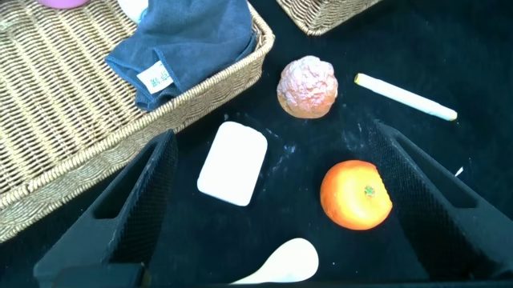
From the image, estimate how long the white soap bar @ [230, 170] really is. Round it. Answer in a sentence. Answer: I'd say 3 in.
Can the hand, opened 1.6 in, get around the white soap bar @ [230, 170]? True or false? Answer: false
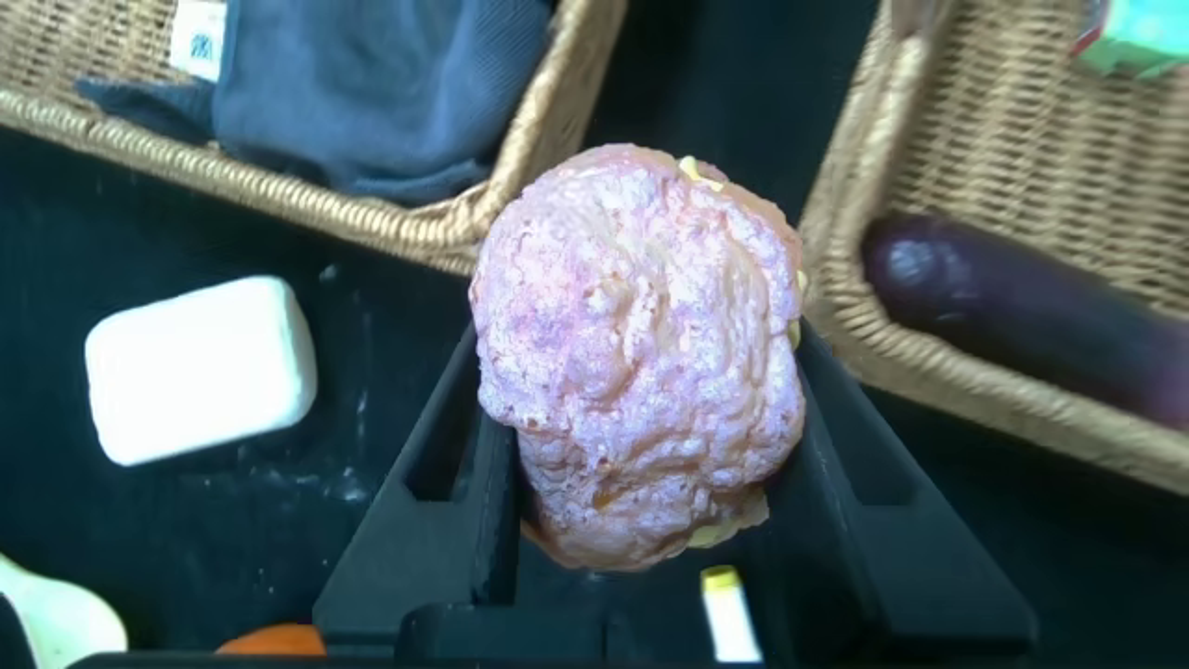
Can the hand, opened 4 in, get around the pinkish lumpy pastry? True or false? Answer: true
